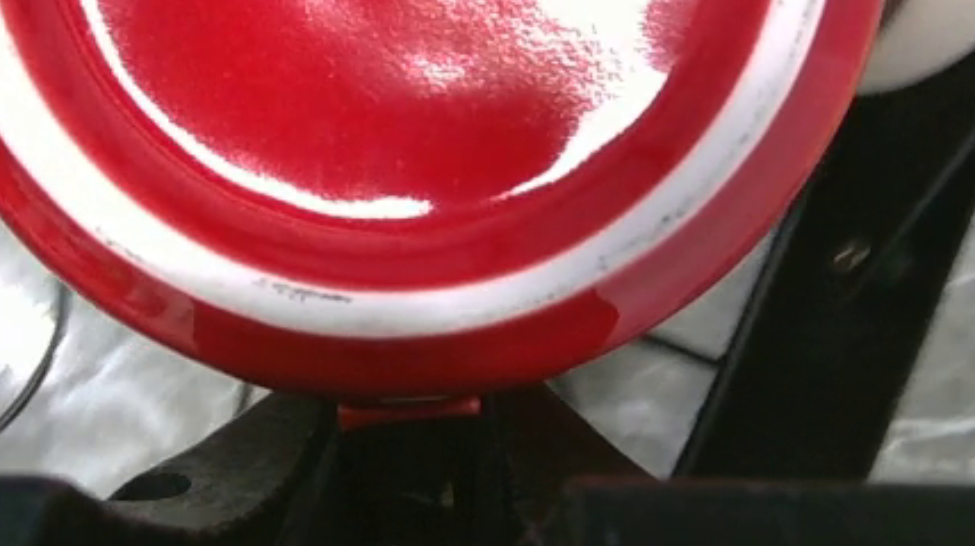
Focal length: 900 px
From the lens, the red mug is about eighty-three millimetres away.
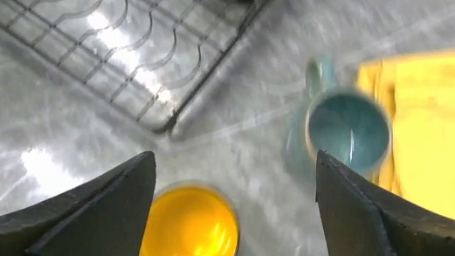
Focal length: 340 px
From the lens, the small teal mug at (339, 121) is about four hundred five millimetres away.
